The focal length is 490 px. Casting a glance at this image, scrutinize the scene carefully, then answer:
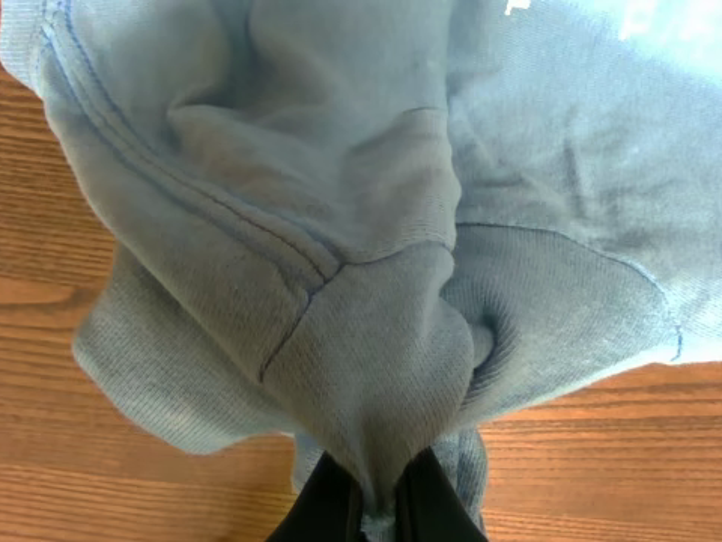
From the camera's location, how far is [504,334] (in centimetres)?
18.6

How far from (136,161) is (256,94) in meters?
0.043

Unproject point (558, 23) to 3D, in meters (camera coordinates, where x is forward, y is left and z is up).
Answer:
(0.147, -0.061, 0.076)

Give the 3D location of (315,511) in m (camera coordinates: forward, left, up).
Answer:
(0.061, 0.006, -0.030)

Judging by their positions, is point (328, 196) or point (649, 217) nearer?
point (328, 196)

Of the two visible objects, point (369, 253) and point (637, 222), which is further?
point (637, 222)

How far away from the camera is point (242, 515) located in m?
0.275

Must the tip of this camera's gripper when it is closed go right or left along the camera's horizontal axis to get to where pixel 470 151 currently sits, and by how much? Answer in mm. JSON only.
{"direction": "right", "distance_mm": 35}

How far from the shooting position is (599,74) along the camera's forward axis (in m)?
0.154

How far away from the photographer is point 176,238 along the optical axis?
0.144 m

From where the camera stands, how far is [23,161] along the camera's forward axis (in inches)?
7.08

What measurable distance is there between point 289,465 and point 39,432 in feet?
0.412

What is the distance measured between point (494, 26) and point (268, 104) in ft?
0.243

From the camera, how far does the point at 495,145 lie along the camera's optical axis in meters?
0.167

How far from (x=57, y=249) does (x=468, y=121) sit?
0.165 m

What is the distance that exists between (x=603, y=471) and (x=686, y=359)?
3.24 inches

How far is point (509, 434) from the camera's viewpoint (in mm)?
235

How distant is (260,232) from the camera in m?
0.142

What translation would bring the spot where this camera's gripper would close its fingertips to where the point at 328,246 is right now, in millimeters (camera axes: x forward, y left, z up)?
(46, 12, 41)

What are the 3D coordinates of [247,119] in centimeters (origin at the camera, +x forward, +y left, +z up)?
(15.5, 3.6, 4.8)

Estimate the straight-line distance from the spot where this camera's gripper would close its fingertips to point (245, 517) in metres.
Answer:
0.218

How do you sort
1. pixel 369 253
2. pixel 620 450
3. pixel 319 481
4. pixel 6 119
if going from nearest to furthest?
pixel 319 481, pixel 369 253, pixel 6 119, pixel 620 450

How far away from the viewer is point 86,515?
280 mm

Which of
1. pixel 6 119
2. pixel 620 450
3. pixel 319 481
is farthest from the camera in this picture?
pixel 620 450

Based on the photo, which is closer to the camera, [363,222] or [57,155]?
[363,222]

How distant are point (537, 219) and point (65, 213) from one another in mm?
179

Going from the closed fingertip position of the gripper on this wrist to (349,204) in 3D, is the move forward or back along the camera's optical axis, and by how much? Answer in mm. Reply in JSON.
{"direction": "forward", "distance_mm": 56}
